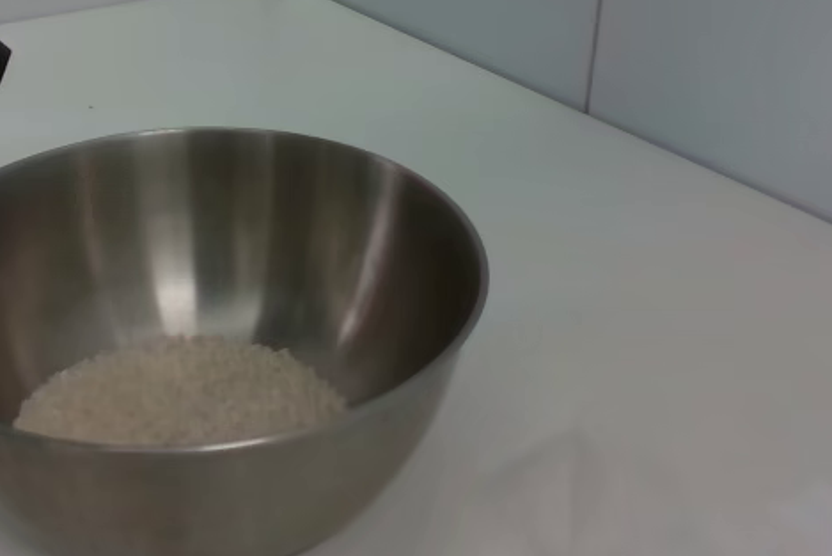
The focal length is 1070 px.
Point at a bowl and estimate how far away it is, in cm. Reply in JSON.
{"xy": [293, 242], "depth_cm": 49.3}
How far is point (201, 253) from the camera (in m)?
0.50
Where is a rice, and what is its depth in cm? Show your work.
Position in the image: (164, 393)
Opposite edges: (29, 397), (327, 385)
Size in the image = sqrt((327 - 29)^2 + (397 - 385)^2) = 298 px
True size: about 12.4 cm
Distance from the camera = focal length * true size / size in the image = 1070 * 12.4 / 298 = 44.5 cm
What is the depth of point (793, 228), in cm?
60.1
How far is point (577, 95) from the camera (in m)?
0.74
